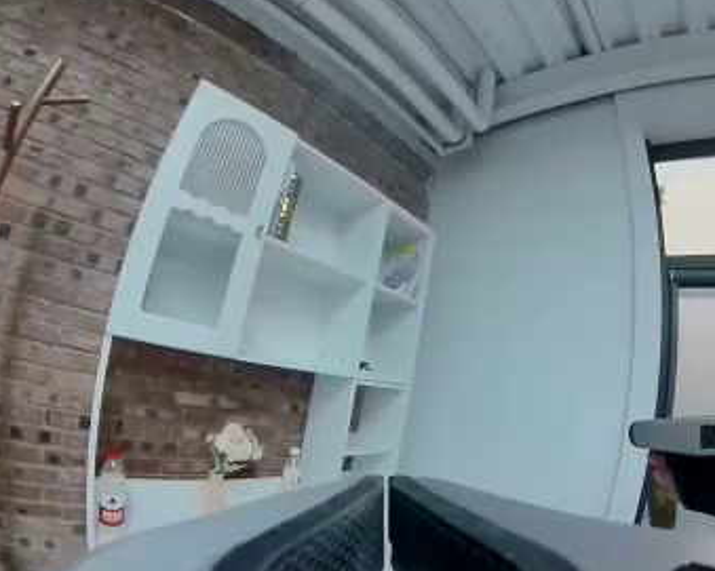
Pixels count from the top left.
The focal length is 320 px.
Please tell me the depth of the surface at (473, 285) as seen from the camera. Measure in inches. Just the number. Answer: 57.5
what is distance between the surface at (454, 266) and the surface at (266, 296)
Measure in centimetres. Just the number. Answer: 95.6
